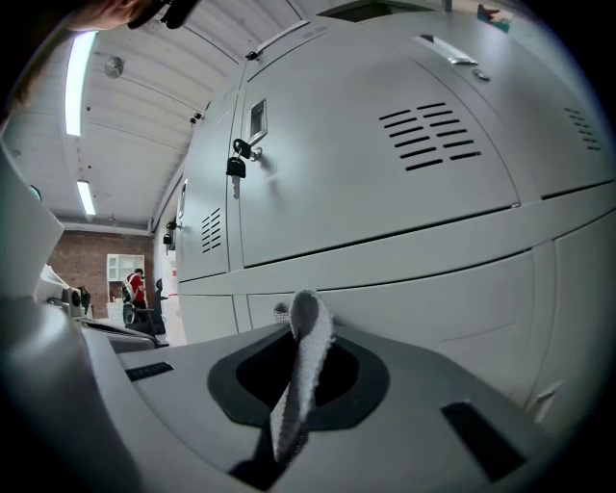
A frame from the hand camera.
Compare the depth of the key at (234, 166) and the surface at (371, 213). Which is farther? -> The key at (234, 166).
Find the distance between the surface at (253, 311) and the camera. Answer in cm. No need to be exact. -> 15 cm.
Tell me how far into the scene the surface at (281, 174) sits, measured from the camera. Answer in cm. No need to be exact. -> 14 cm.
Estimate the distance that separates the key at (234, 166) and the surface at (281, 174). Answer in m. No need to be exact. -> 0.05 m.
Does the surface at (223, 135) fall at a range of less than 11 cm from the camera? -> No.
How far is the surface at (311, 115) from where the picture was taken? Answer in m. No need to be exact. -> 0.13 m.
